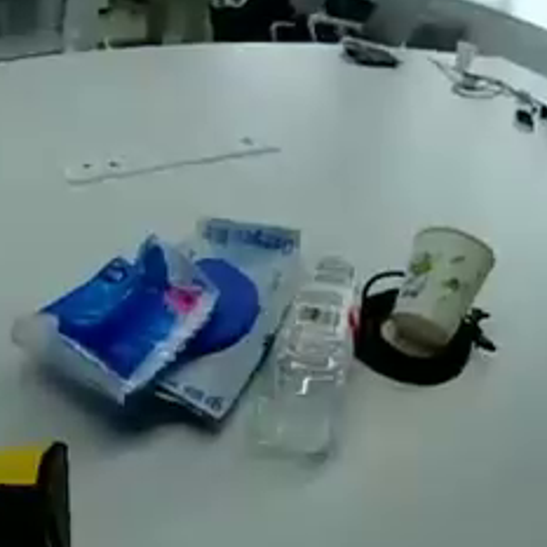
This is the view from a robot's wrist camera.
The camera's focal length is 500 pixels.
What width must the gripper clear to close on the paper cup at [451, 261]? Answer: about 56 mm
